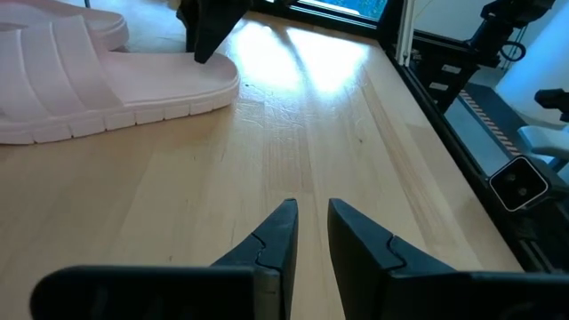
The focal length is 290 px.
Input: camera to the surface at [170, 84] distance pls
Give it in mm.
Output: Around 289 millimetres.
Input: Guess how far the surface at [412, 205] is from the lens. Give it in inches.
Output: 10.8 inches, roughly.
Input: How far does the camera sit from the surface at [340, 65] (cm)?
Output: 46.0 centimetres from the camera.
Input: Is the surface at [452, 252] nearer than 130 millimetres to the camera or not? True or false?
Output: False.
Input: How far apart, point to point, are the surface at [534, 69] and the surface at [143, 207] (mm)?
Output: roughly 3201 millimetres
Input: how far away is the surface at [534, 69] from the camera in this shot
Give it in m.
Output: 2.396 metres from the camera.
